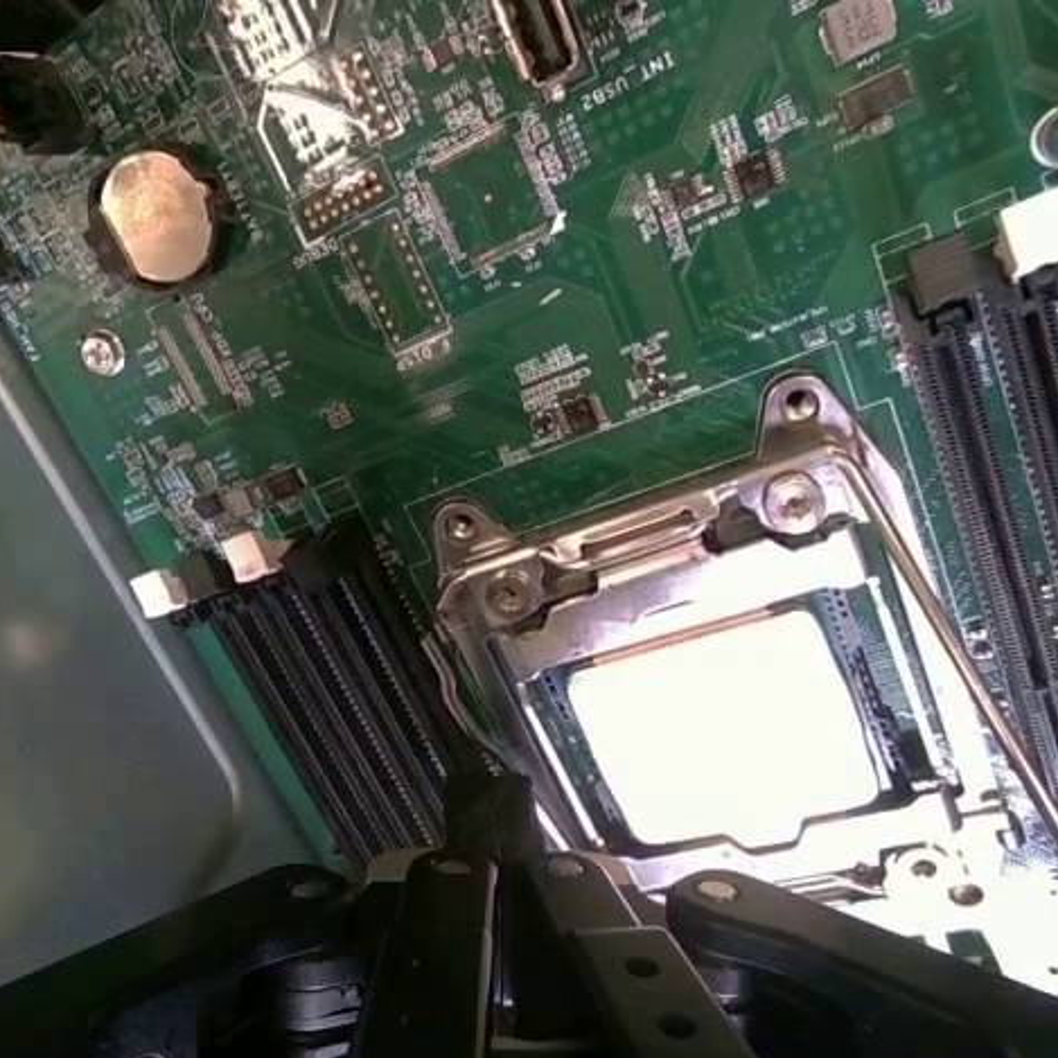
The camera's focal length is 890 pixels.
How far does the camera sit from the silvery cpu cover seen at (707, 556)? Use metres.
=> 0.135 m
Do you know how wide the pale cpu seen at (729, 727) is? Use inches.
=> 1.6 in
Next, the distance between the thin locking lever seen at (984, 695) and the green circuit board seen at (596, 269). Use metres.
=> 0.077 m
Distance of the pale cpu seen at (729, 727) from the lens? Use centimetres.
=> 14.5 cm
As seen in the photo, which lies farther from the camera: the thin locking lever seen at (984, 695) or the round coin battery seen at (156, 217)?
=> The round coin battery
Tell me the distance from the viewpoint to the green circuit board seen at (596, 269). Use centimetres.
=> 12.9 cm
